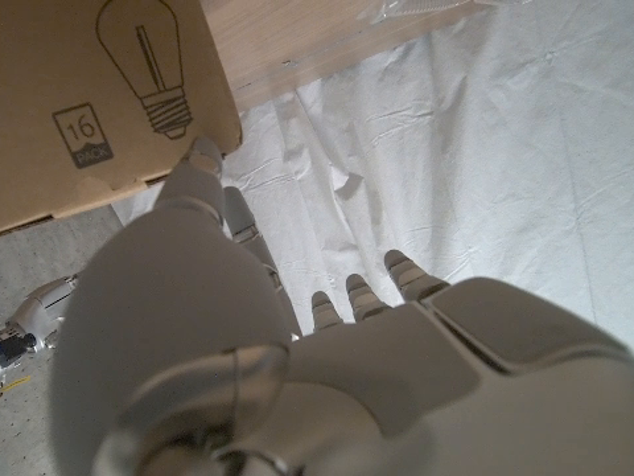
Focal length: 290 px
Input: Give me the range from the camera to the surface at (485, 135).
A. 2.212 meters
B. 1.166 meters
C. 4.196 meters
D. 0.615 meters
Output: D
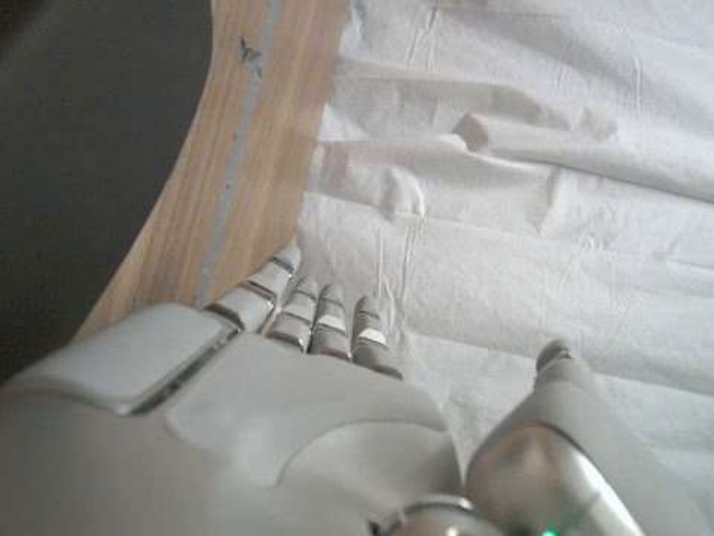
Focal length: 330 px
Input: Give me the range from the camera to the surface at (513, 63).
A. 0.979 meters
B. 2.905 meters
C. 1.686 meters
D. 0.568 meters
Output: D
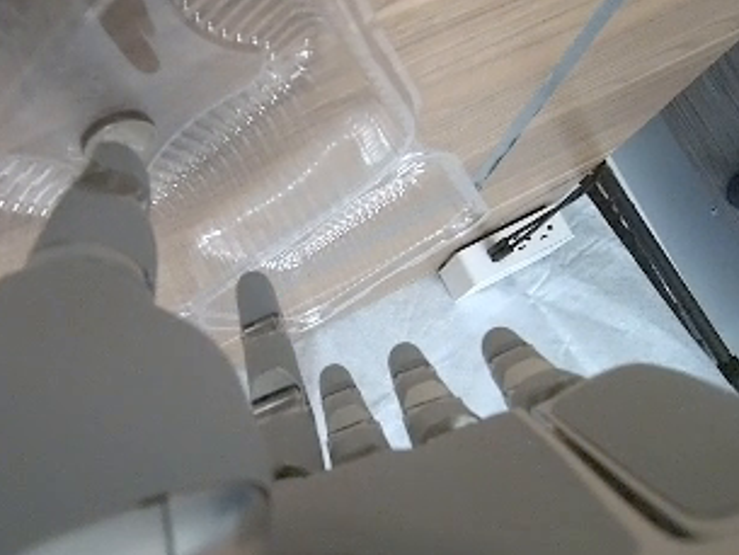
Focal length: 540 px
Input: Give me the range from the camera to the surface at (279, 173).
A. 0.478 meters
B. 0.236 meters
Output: B
